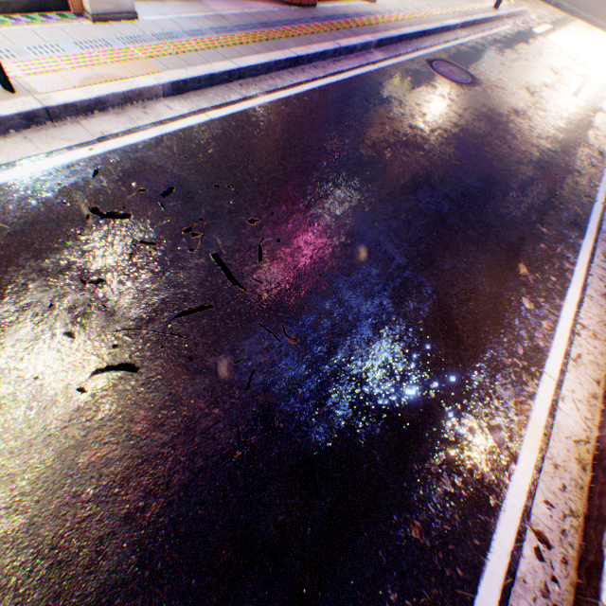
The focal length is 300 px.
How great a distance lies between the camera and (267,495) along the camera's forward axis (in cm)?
201

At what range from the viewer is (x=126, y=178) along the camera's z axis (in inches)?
126

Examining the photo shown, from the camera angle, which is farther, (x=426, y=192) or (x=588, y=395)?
(x=426, y=192)

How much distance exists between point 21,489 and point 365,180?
4.47 meters

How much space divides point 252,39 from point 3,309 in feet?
18.8

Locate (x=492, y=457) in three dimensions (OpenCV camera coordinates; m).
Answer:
(1.58, 1.29, 2.52)

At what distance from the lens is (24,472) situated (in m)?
1.79

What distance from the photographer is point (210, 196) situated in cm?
336

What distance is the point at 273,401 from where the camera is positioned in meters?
2.34

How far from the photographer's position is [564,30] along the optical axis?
15289 millimetres

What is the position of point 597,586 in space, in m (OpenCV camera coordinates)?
(1.95, 1.88, 2.01)

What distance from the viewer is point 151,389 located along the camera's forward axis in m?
2.19

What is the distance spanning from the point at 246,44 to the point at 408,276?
4.94 m

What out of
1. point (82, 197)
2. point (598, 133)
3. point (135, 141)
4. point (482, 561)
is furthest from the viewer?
point (598, 133)

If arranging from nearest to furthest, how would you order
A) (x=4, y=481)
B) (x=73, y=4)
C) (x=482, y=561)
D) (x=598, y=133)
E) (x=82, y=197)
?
(x=4, y=481) → (x=482, y=561) → (x=82, y=197) → (x=73, y=4) → (x=598, y=133)

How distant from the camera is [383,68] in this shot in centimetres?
664

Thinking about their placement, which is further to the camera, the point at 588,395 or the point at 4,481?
the point at 588,395

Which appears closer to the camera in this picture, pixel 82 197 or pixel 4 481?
pixel 4 481

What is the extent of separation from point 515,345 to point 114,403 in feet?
12.3

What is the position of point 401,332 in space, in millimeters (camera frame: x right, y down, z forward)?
(972, 293, 2977)

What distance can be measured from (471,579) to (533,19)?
22.8 meters

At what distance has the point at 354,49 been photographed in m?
6.50

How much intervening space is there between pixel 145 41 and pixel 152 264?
13.0 feet
